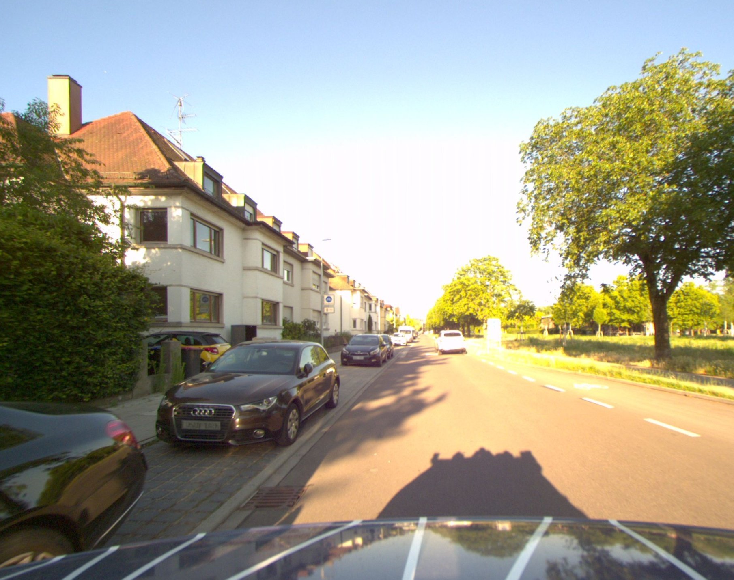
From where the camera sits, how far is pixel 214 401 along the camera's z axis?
4.92m

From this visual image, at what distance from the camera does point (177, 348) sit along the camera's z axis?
1015 cm

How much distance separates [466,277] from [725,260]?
41665 millimetres

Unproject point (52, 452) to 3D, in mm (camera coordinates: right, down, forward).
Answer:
(-1710, 916, 2264)

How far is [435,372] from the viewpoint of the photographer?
1477 centimetres

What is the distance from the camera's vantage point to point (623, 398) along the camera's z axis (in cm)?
764

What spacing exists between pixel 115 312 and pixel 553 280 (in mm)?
22450

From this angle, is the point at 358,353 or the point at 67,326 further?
the point at 358,353

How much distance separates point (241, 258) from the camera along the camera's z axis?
2021 centimetres

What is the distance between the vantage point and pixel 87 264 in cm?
781

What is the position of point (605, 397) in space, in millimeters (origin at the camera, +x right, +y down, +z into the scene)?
(5726, 2532, 7804)

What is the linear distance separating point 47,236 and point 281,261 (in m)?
15.4

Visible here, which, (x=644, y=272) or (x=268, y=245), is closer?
(x=644, y=272)

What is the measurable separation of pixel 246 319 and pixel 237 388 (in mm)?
15339

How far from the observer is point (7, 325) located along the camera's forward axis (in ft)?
20.0

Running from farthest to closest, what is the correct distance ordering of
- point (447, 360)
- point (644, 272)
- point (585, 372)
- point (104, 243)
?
point (447, 360) → point (644, 272) → point (585, 372) → point (104, 243)

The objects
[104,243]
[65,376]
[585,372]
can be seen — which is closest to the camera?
[65,376]

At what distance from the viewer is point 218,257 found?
60.6 ft

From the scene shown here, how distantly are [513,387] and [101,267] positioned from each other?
10.0 metres

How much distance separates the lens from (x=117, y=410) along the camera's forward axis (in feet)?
26.4

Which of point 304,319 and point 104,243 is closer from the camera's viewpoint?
point 104,243

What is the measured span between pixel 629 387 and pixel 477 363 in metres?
9.87

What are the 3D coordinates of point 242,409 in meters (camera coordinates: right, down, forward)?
(-1.47, 1.48, 4.68)
